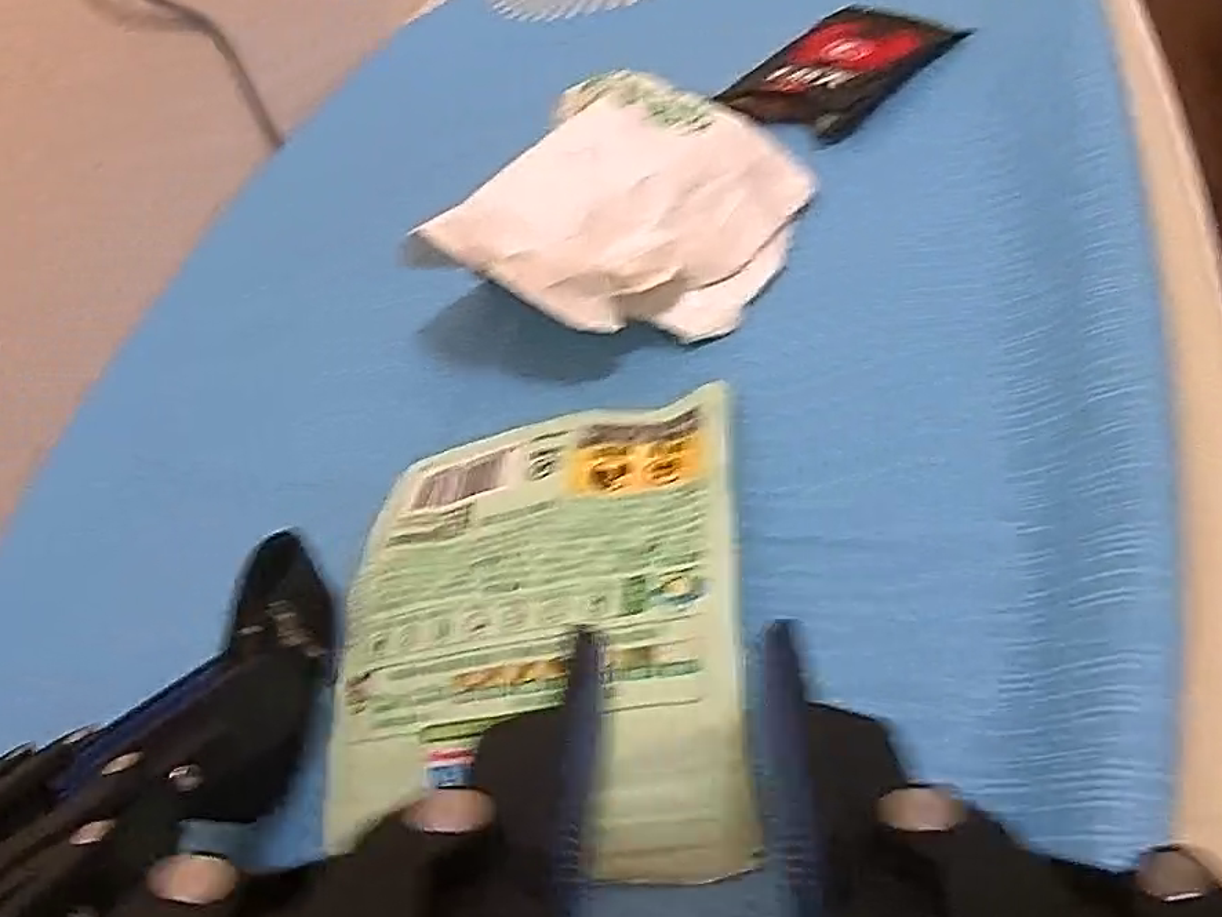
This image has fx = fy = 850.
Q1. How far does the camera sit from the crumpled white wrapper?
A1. 0.224 metres.

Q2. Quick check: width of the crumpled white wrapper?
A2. 0.079 metres.

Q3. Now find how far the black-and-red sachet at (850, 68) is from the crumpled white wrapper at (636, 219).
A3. 0.117 metres.

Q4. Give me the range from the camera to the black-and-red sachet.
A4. 0.277 metres.

